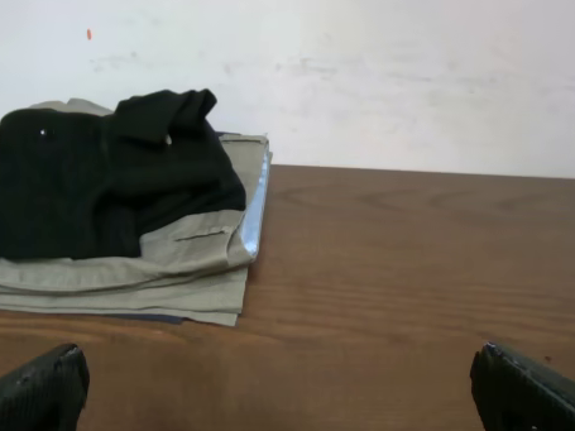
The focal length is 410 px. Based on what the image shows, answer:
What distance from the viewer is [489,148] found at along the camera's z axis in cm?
61.9

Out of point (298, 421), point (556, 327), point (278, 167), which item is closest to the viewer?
point (298, 421)

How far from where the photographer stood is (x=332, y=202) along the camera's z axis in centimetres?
52.4

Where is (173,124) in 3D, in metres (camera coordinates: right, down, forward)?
(-0.110, -0.087, 0.393)

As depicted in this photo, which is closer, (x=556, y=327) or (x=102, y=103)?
(x=556, y=327)

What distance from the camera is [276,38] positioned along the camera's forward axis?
0.521m

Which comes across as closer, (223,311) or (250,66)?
(223,311)

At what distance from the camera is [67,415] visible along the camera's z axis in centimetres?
8.5

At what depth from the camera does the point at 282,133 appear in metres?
0.585

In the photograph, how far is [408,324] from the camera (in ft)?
1.145

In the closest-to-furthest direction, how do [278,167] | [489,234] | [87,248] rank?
[87,248] < [489,234] < [278,167]

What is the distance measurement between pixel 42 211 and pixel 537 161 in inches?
26.17

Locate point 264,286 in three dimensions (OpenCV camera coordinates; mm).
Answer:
(-21, 64, 373)

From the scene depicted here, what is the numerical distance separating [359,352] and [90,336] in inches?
8.08

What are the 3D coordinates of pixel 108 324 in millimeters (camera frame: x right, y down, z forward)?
(-141, 85, 317)

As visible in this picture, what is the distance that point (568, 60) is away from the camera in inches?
22.02

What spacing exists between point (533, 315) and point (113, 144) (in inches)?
16.24

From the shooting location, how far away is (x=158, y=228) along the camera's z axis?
345 millimetres

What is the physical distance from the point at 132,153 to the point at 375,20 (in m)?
0.350

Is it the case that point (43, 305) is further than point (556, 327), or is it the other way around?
point (556, 327)

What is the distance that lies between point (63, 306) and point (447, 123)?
53.3 cm

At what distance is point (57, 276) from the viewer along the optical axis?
1.014 feet

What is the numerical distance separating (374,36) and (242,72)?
17.7cm
